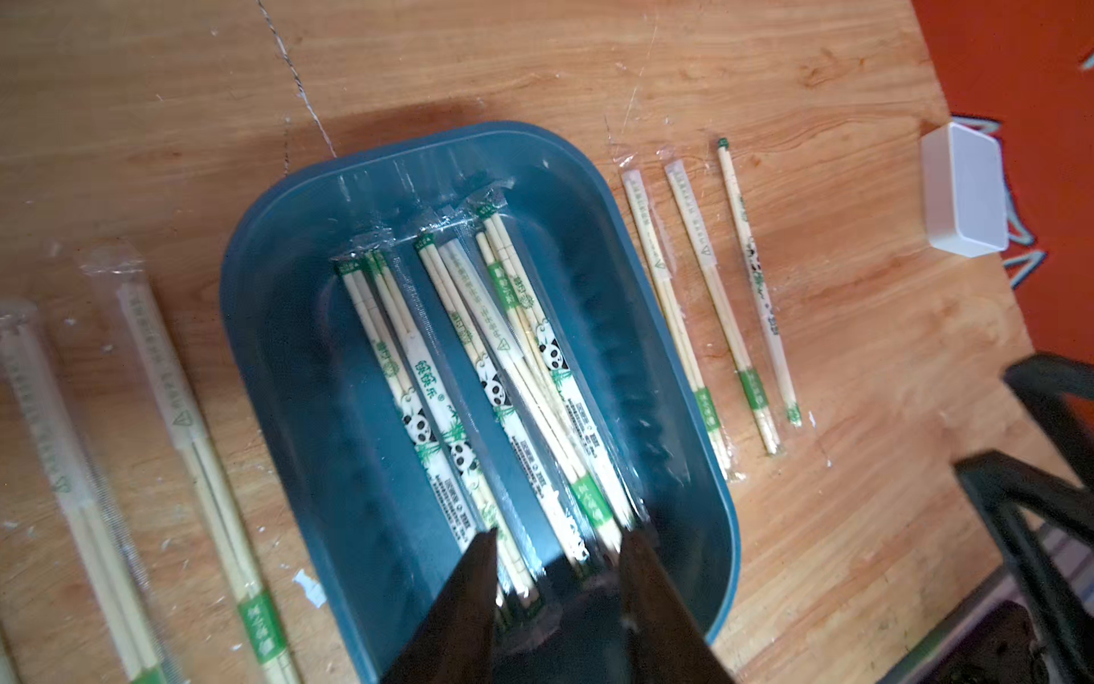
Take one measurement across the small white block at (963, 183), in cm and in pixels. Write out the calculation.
Physical size ≈ 11.3 cm
Opposite edges: (960, 125), (968, 256)
Size in pixels = √((968 - 960)² + (256 - 125)²) = 131 px
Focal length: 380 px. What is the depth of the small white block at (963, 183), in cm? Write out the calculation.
Distance = focal length × physical size / size in pixels = 380 × 11.3 / 131 = 32.8 cm
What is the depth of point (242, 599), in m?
0.18
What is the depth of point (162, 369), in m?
0.18
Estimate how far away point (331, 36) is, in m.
0.22
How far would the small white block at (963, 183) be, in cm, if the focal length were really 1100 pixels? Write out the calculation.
Distance = focal length × physical size / size in pixels = 1100 × 11.3 / 131 = 94.9 cm
